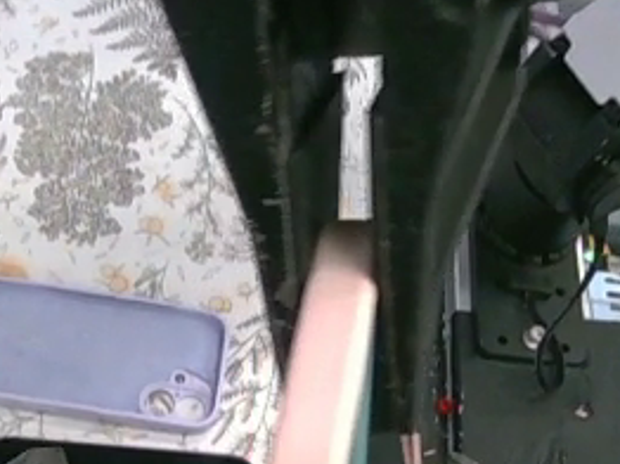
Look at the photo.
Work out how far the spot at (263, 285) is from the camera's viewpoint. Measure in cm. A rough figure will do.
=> The camera is 16 centimeters from the spot at (263, 285).
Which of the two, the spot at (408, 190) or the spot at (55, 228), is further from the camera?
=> That would be the spot at (55, 228).
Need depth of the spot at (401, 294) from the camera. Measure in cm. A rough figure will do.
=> Looks like 15 centimeters.
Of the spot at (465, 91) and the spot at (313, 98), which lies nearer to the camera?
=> The closer one is the spot at (465, 91).
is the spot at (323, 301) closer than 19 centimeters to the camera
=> Yes.
